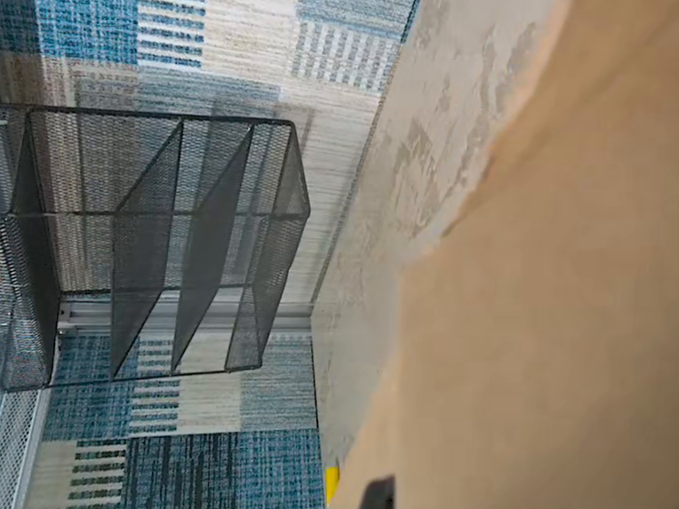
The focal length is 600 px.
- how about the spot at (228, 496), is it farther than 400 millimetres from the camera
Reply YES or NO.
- YES.
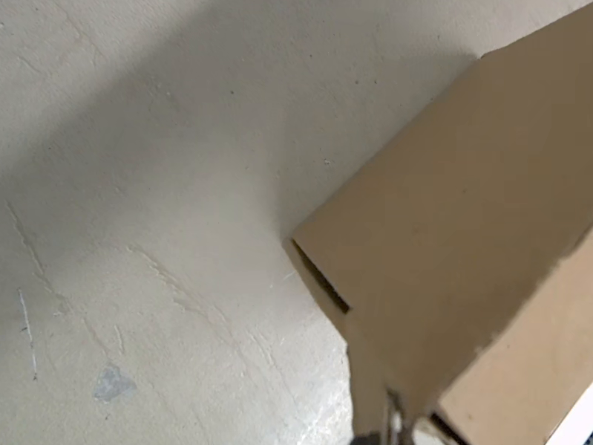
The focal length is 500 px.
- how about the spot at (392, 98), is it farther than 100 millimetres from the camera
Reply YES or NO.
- YES.
